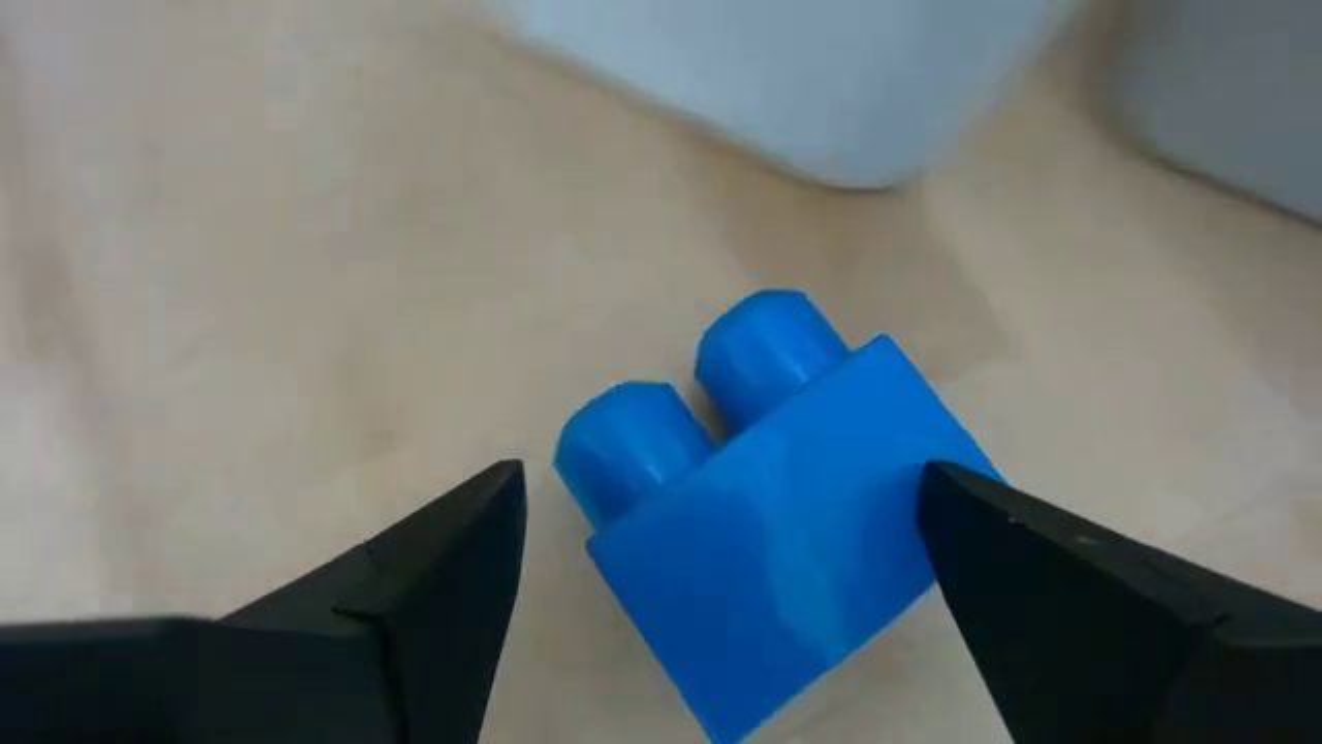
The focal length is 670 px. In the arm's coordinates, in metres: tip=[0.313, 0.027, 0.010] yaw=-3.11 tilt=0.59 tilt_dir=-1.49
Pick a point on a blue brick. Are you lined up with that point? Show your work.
Blue brick: at (775, 497)
Going straight down, the gripper lands at: (730, 489)
Offset right in the image ≈ 0.007 m
Offset up in the image ≈ -0.001 m
Image right, in the arm's axes = (cos(yaw), sin(yaw)) = (cos(-3.11), sin(-3.11)) = (-1.000, -0.032)
Image up, in the arm's axes = (-sin(yaw), cos(yaw)) = (0.032, -1.000)
Move = offset right * image right + offset up * image up = 0.007 * (-1.000, -0.032) + (-0.001) * (0.032, -1.000) = (-0.007, 0.001) m
Goal = tip + move = (0.313, 0.027) + (-0.007, 0.001) = (0.306, 0.028) m
Distance to move = sqrt((-0.007)^2 + 0.001^2) = 0.007 m
Lined up (within 0.02 m)? 0.007 < 0.02, so yes
